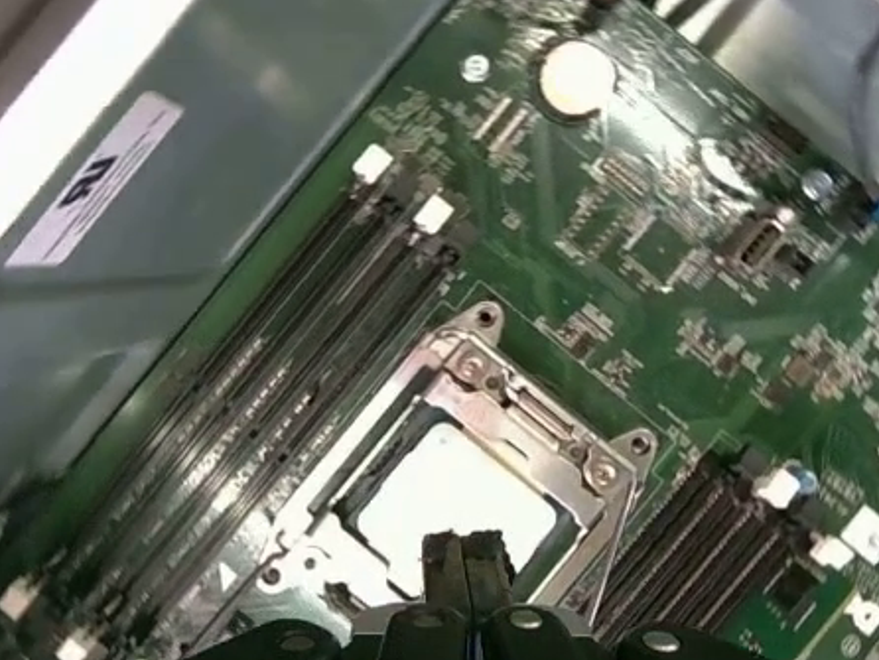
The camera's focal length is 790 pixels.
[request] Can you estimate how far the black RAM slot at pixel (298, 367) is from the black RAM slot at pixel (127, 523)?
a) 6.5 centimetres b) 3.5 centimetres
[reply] a) 6.5 centimetres
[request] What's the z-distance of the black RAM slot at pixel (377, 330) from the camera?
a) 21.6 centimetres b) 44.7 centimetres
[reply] a) 21.6 centimetres
